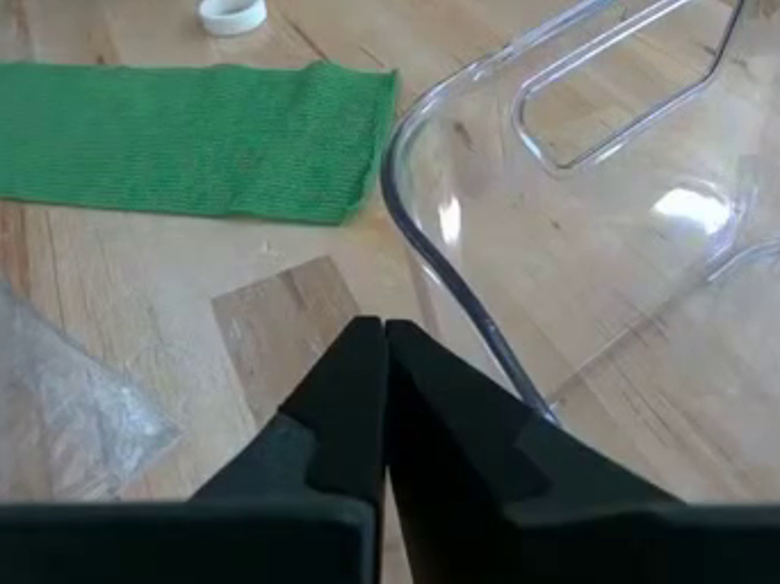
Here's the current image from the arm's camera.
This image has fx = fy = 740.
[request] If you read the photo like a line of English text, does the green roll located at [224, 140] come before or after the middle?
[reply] Before
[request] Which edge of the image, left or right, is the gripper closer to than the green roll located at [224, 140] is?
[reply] Right
